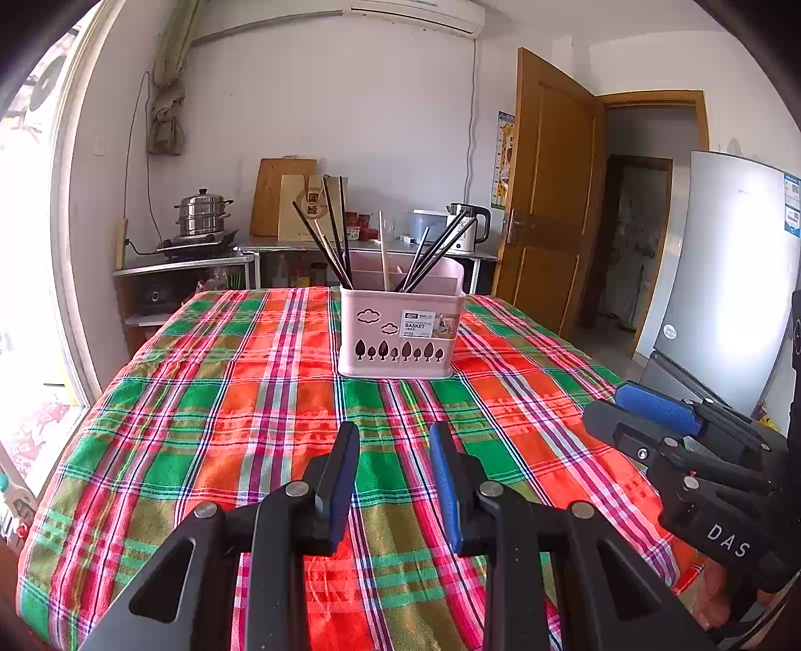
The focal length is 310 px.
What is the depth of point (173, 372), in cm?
32.2
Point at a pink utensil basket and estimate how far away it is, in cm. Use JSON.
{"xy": [396, 335], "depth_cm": 36.4}
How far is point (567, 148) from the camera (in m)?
1.25
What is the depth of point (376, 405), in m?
0.33
